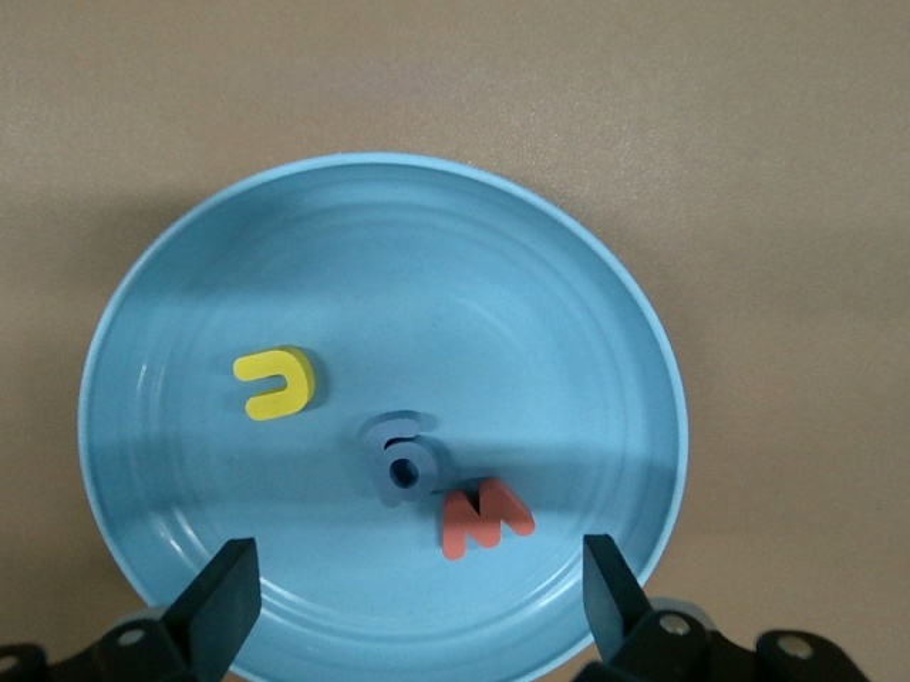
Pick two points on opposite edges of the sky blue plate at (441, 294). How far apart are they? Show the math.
Actual span ≈ 19.2 cm
Edges: (80, 417), (686, 417)
Span in pixels = 686 - 80 = 606 px
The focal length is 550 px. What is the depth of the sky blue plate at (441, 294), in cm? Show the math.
Distance from the camera = focal length × actual span / span in pixels = 550 × 19.2 / 606 = 17.4 cm
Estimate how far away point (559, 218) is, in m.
0.16
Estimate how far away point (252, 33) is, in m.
0.17
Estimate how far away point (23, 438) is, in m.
0.20
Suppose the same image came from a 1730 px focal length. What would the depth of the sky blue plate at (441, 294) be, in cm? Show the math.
Distance from the camera = focal length × actual span / span in pixels = 1730 × 19.2 / 606 = 54.8 cm
